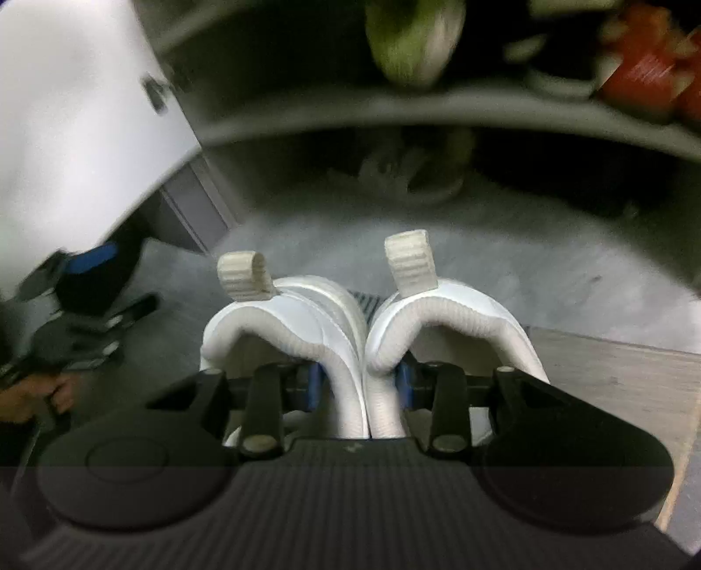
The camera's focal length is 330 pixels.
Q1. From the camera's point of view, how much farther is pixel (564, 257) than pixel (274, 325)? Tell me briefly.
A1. Roughly 25.2 centimeters farther from the camera.

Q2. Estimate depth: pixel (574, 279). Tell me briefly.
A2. Roughly 33.4 centimeters.

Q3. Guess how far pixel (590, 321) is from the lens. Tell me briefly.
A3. Maybe 29.4 centimeters.

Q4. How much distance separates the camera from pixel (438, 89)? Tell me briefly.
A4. Roughly 29.1 centimeters from the viewpoint.

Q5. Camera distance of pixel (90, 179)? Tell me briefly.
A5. Roughly 28.1 centimeters.

